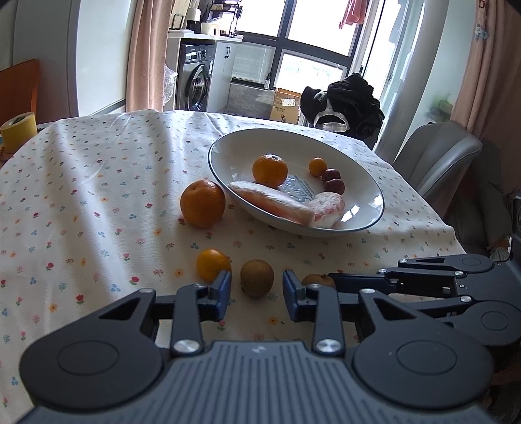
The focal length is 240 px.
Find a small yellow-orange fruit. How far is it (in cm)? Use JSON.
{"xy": [212, 265], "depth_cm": 17.0}
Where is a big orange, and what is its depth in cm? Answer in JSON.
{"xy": [203, 208], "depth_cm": 20.2}
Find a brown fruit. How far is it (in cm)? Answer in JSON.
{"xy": [256, 277], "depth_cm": 16.9}
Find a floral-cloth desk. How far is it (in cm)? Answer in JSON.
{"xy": [98, 183], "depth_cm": 23.2}
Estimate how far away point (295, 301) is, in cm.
10.1
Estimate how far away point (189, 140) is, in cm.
34.6
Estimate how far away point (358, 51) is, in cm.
194.6
